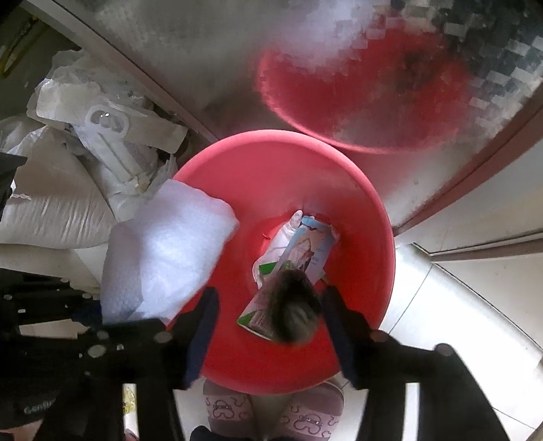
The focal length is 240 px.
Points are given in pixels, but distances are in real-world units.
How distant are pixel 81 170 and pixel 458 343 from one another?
0.677 metres

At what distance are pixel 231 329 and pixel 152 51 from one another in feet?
0.916

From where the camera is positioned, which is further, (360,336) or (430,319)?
(430,319)

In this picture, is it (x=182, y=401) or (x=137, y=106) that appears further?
(x=182, y=401)

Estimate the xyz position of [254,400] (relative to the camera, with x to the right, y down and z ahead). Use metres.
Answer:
(-0.033, 0.339, 0.349)

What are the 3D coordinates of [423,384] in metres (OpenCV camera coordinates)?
(0.049, 0.052, 0.050)

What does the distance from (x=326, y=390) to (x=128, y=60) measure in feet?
1.681

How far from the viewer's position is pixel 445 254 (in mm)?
239

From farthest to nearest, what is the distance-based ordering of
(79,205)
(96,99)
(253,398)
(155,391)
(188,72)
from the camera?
(253,398) > (79,205) > (96,99) > (188,72) > (155,391)

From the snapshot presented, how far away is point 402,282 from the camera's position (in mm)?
321

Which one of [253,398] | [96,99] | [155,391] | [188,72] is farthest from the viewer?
[253,398]

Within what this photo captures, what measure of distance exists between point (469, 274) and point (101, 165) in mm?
553

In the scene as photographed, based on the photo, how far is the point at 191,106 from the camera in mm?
237

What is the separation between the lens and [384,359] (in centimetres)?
5.8

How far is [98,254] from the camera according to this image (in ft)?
1.023

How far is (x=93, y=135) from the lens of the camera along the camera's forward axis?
0.773 ft

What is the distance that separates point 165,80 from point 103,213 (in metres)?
0.230

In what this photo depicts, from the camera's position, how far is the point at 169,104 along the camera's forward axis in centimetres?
24.9

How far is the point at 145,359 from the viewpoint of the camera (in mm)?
59

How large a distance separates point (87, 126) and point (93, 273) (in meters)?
0.238

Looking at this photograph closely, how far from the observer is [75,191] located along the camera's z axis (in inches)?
10.02

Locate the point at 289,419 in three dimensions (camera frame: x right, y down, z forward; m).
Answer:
(0.029, 0.325, 0.285)

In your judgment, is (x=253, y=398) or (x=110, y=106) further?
(x=253, y=398)
